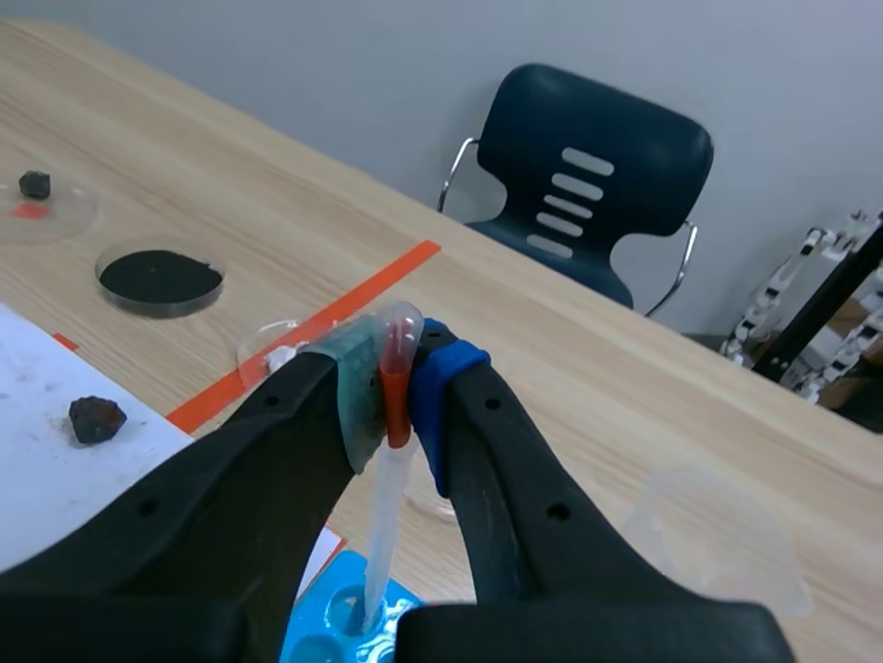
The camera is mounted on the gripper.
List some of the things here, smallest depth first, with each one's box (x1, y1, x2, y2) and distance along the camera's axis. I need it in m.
- blue plastic tray: [280, 551, 422, 663]; 0.194 m
- white paper sheet: [0, 304, 341, 595]; 0.274 m
- black rock: [69, 396, 127, 445]; 0.293 m
- petri dish: [404, 445, 457, 523]; 0.329 m
- orange tape strip: [167, 240, 440, 434]; 0.341 m
- clear plastic cup: [621, 468, 813, 616]; 0.367 m
- petri dish: [236, 319, 308, 390]; 0.383 m
- black powder: [99, 250, 224, 305]; 0.408 m
- petri dish: [95, 236, 226, 318]; 0.409 m
- orange tape strip: [10, 203, 48, 220]; 0.431 m
- black rock: [19, 171, 51, 200]; 0.438 m
- petri dish: [0, 175, 98, 244]; 0.447 m
- dark blue chair: [437, 64, 713, 315]; 1.120 m

